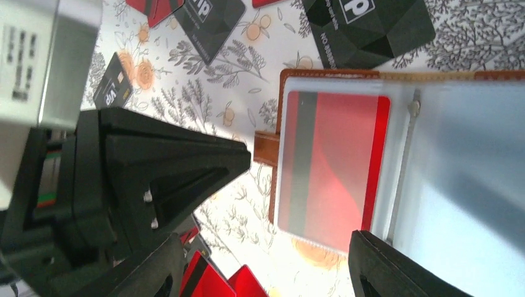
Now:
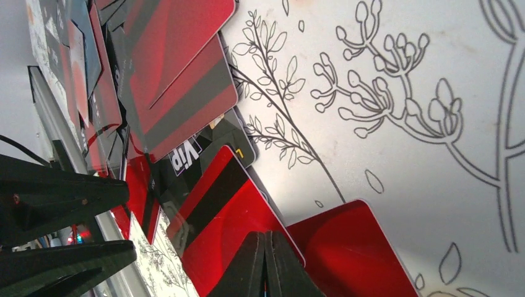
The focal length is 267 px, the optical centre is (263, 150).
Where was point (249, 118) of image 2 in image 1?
[206, 237]
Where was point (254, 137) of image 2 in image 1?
[209, 245]
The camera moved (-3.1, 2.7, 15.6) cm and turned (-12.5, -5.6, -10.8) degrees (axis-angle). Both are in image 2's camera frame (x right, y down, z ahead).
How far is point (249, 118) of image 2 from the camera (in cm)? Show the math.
Match in image 1: (206, 237)
Lens distortion: small
With the camera's turn undone = (206, 237) rotated by (12.5, 5.6, 10.8) degrees = (225, 166)
Parallax in y = 166 − 118 = 48 px
Pixels from centre = 166 − 150 = 16 px
Depth = (focal length × move down − pixels from centre × move ahead) ÷ parallax = (267 × 2.7 − 16 × 15.6) ÷ 48 = (720.9 − 249.6) ÷ 48 = 471.3 ÷ 48 = 9.8 cm
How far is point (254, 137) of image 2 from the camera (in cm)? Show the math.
Match in image 1: (209, 245)
Lens distortion: small
With the camera's turn undone = (209, 245) rotated by (12.5, 5.6, 10.8) degrees = (227, 174)
Parallax in y = 174 − 137 = 37 px
Pixels from centre = 174 − 150 = 24 px
Depth = (focal length × move down − pixels from centre × move ahead) ÷ parallax = (267 × 2.7 − 24 × 15.6) ÷ 37 = (720.9 − 374.4) ÷ 37 = 346.5 ÷ 37 = 9.4 cm
